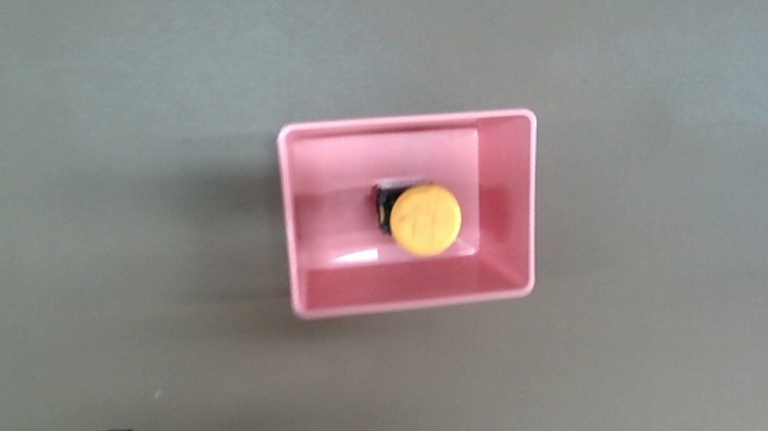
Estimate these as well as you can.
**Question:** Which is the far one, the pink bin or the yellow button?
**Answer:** the pink bin

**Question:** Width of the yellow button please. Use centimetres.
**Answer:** approximately 3.9 centimetres

